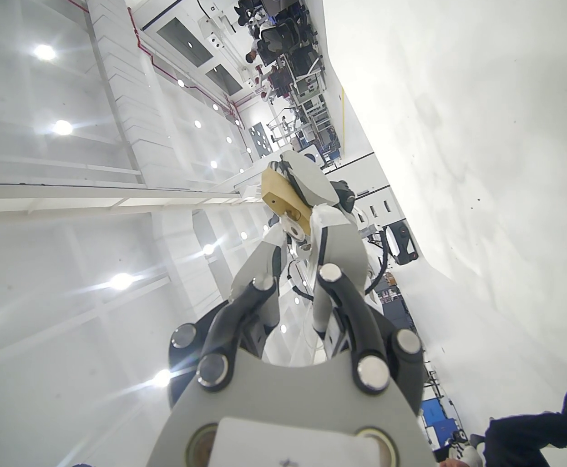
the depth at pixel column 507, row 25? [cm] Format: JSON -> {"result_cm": 10.2}
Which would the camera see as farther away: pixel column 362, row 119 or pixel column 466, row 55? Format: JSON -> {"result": "pixel column 362, row 119"}
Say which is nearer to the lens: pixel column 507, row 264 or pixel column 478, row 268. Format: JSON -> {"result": "pixel column 507, row 264"}
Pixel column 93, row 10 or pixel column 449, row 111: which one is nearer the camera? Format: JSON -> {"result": "pixel column 449, row 111"}
